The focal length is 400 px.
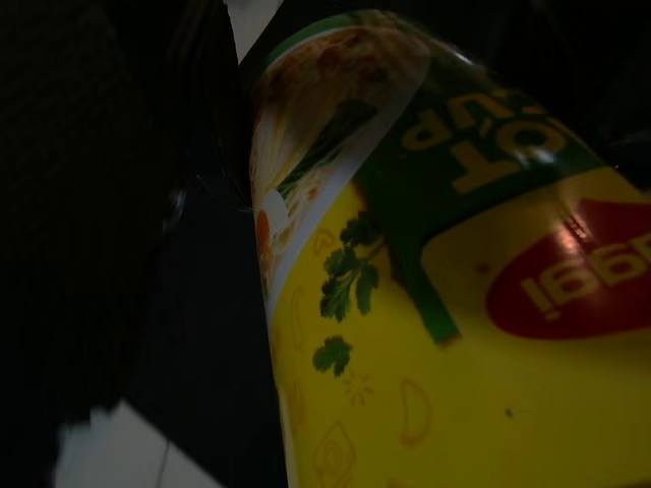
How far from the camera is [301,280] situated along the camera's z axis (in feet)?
0.209

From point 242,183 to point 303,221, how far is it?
29 mm

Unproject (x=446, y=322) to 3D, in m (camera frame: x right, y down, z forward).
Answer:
(0.017, 0.010, 0.056)

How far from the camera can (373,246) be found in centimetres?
6.0

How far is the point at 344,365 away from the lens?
0.199 feet

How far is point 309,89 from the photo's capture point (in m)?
0.075

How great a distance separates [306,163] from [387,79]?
0.77 inches

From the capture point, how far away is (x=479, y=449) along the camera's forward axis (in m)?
0.050

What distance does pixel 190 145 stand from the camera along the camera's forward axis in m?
0.075

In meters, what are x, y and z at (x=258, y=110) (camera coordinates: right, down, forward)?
(-0.014, -0.029, 0.082)

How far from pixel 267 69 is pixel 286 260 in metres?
0.047

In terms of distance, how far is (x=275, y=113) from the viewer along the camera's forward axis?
78 mm

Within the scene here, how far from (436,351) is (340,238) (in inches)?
0.84

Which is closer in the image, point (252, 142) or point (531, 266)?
point (531, 266)

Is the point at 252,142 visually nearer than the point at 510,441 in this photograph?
No

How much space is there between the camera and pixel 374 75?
0.228 feet

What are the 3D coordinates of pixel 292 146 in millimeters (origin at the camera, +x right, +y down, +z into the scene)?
(-6, -19, 71)

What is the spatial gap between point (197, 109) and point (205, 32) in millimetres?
12

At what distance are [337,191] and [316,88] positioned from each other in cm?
2.4

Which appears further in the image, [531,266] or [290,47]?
[290,47]

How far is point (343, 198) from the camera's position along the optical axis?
0.061m
